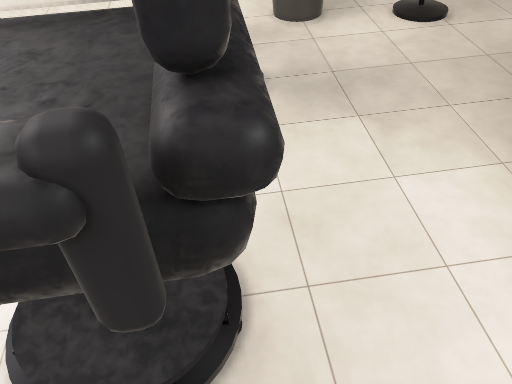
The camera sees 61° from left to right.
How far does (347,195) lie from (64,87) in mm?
1146

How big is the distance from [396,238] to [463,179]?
1.439ft

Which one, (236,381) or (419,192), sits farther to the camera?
(419,192)

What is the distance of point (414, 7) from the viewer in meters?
2.897

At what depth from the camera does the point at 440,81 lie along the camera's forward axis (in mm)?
2259

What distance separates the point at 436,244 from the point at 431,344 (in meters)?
0.377

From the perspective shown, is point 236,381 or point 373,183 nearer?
point 236,381

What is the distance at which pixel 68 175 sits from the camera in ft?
1.096

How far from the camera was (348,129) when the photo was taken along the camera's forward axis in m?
1.975

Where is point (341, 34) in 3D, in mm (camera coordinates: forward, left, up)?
(2742, -537, 990)

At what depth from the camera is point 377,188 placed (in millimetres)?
1676

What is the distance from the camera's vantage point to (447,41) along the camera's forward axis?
102.56 inches

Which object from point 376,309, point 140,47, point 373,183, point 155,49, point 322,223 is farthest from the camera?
point 373,183

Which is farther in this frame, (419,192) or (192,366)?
(419,192)

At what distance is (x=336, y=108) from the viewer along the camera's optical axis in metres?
2.109

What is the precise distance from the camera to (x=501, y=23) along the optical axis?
2765mm

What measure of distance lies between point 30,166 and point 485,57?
8.722 ft

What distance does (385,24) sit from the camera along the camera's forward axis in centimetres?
282.9

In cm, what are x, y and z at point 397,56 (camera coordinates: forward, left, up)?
(248.7, -80.7, 77.3)

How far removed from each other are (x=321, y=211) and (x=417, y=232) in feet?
1.107

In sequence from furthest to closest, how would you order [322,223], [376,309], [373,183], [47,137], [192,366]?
[373,183]
[322,223]
[376,309]
[192,366]
[47,137]

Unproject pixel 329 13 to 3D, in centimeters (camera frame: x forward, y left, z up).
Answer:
(300.8, -50.7, 123.1)

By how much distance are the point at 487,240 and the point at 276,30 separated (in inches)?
76.21
